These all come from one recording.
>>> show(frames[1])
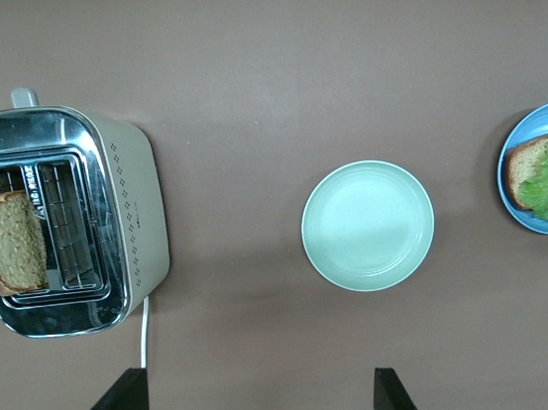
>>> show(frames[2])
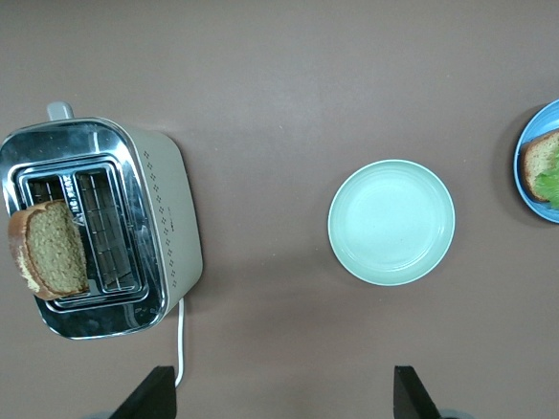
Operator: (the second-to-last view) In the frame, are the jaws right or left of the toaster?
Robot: right
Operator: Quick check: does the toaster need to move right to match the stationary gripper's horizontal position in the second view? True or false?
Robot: true
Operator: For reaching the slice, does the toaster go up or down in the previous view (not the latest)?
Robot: down
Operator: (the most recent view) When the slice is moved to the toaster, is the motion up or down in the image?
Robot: up
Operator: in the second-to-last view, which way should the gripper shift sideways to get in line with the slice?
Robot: left
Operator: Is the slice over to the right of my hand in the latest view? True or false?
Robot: false
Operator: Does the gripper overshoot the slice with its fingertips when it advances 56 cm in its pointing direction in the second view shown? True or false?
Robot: true
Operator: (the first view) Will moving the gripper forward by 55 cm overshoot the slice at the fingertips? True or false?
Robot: true
